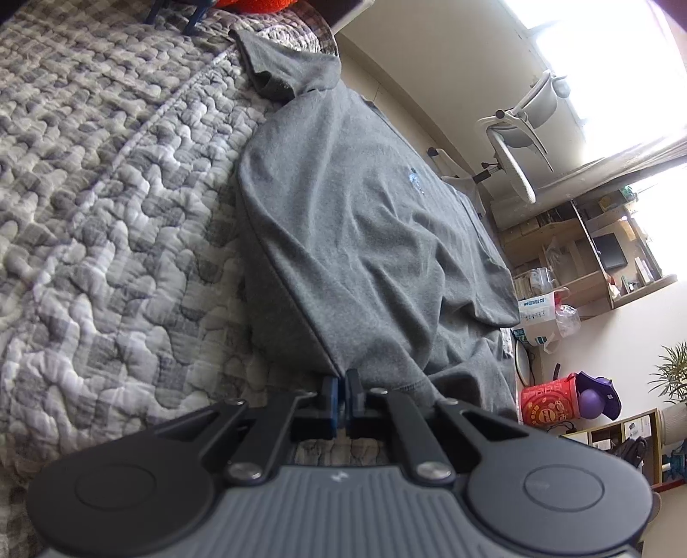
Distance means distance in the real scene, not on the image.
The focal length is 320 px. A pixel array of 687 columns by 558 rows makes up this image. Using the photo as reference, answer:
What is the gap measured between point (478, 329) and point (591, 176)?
87.91 inches

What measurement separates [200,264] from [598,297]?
2294mm

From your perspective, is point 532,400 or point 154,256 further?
point 532,400

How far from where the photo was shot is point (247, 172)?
201mm

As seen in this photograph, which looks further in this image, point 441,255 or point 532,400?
point 532,400

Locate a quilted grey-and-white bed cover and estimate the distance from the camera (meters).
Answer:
(107, 193), 0.143 meters

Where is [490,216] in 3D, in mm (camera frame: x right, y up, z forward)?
(1172, 661, 2229)

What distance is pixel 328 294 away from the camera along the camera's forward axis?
162mm

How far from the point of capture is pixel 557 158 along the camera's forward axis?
177.2 cm

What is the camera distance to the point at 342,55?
5.043ft

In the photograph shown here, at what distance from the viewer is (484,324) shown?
1.318 feet

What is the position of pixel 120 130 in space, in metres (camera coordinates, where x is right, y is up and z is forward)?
(-0.155, 0.123, 0.165)

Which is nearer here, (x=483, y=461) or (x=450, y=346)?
(x=483, y=461)

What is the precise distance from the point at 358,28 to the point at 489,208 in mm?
1648

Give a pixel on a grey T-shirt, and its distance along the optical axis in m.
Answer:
(365, 223), 0.289 m

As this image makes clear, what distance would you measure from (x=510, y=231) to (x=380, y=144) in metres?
2.244

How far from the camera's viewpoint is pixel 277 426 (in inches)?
3.12

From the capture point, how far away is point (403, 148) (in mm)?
443

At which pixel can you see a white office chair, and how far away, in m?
(524, 129), 1.242 m

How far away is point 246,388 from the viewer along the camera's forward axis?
0.541 ft
